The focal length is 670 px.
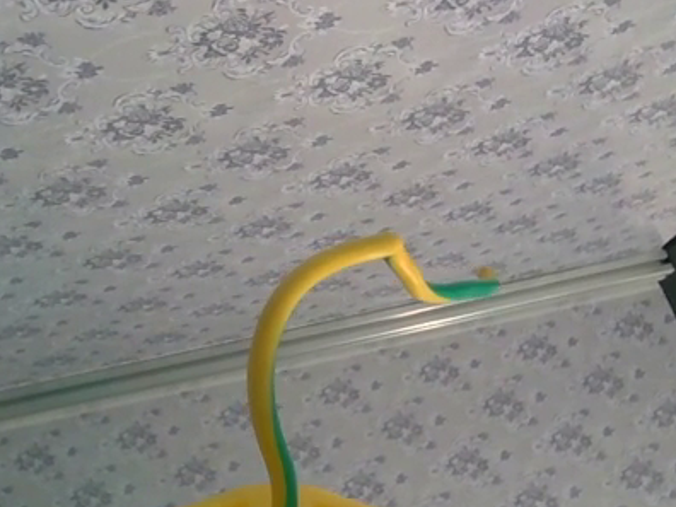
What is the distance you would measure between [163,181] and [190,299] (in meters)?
0.237

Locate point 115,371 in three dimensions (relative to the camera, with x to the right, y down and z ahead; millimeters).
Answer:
(-277, 147, 808)

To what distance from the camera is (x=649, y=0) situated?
427 millimetres

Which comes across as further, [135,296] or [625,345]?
[625,345]

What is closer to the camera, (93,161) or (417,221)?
(93,161)

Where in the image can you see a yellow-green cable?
[263,405]

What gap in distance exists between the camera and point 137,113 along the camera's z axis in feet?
1.275

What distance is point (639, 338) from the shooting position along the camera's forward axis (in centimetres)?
90.1

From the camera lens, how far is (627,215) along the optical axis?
77.5 centimetres

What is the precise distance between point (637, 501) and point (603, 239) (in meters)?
0.312

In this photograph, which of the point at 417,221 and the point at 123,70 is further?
the point at 417,221

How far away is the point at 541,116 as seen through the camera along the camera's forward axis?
522 millimetres

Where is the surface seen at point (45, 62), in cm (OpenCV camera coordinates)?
(-15.0, -9.8, 33.2)

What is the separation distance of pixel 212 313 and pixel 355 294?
170mm

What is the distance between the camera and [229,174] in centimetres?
47.7

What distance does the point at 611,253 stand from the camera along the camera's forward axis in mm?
892

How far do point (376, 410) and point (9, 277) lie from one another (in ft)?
1.582

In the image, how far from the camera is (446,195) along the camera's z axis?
1.991 feet
